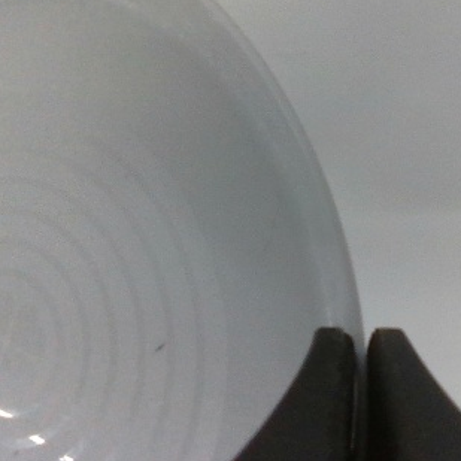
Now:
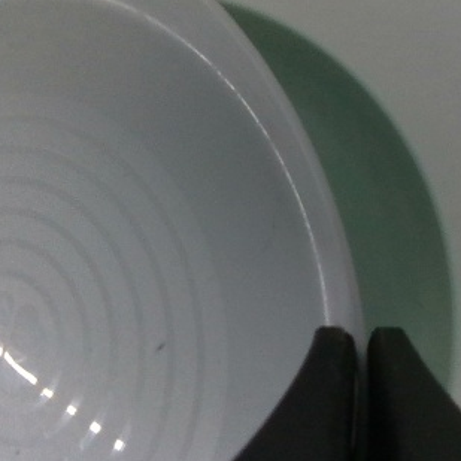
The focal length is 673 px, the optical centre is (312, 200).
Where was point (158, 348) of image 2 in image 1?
moved
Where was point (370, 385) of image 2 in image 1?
on the gripper
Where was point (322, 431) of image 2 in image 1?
on the gripper
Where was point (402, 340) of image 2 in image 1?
on the gripper
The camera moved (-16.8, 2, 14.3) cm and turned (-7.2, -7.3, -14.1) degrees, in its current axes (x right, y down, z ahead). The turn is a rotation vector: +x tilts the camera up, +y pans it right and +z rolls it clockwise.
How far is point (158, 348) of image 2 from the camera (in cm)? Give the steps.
Match in image 1: it moved, so can't triangulate
Depth ≈ 14.4 cm
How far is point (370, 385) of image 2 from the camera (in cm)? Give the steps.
Match in image 1: it moves with the camera, so can't triangulate
Depth ≈ 10.3 cm
